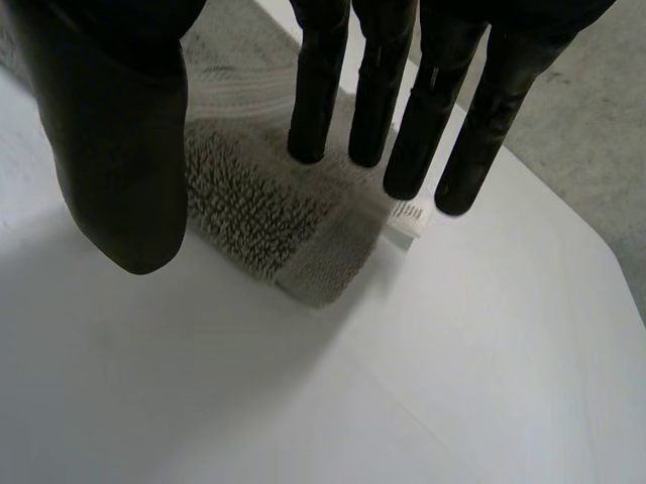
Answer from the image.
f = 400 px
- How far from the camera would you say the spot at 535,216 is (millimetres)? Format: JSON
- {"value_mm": 418}
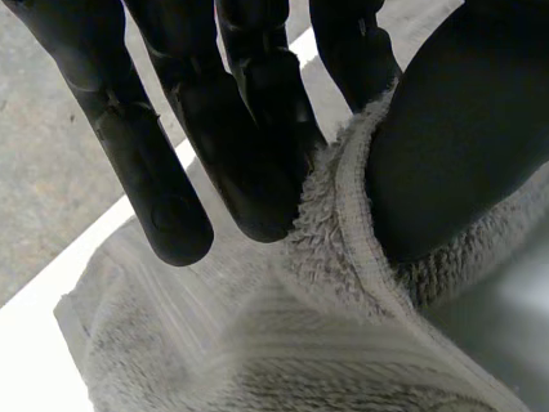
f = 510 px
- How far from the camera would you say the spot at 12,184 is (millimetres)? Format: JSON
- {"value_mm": 592}
